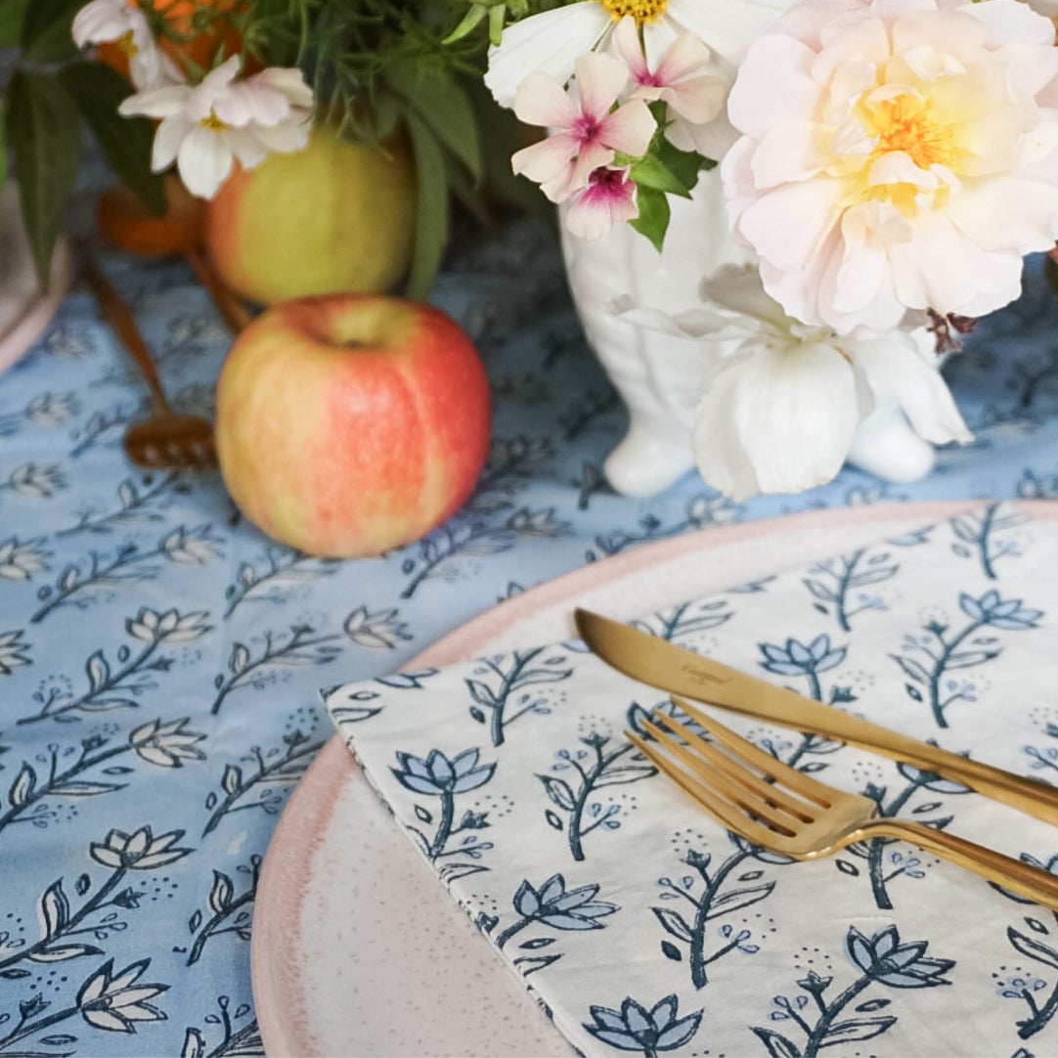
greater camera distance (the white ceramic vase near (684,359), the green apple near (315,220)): The green apple.
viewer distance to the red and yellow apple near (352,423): 579 millimeters.
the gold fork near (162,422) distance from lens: 653 millimeters.
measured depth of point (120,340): 708 millimeters.
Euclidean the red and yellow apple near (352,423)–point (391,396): 13 millimeters.
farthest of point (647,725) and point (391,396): Point (391,396).
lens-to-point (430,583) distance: 585 millimeters.
